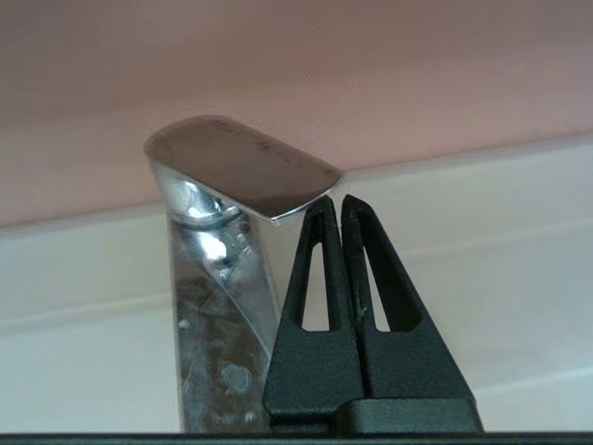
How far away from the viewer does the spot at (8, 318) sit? ~0.323 meters.
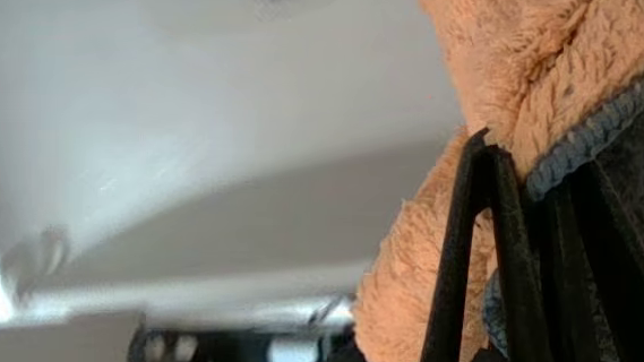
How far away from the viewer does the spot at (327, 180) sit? ~0.558 meters.
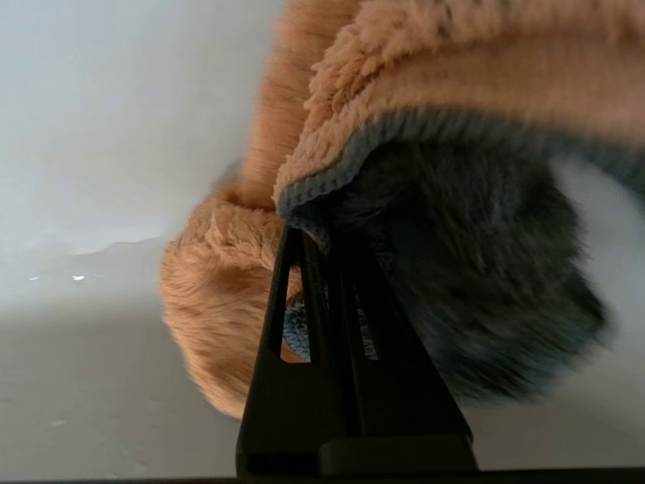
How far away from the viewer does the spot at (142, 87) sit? ~0.132 meters.
